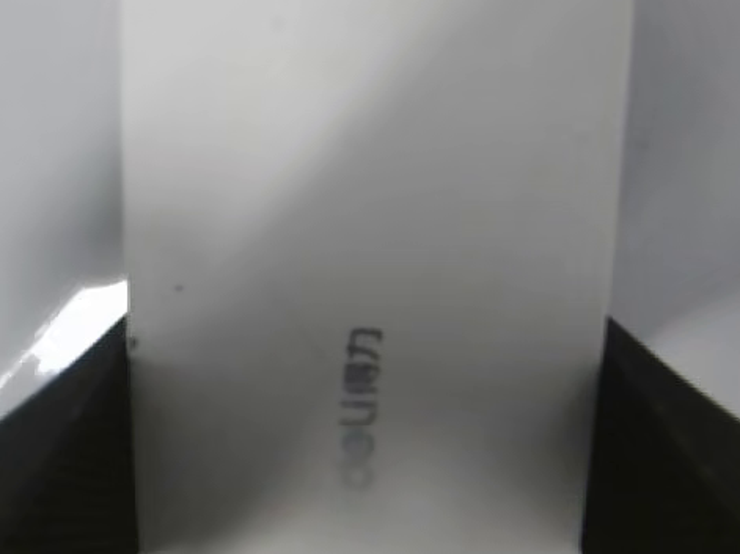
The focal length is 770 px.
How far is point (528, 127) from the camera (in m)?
0.09
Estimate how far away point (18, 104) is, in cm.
13.7
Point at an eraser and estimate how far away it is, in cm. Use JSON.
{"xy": [371, 240], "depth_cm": 9.3}
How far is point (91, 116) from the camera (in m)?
0.14
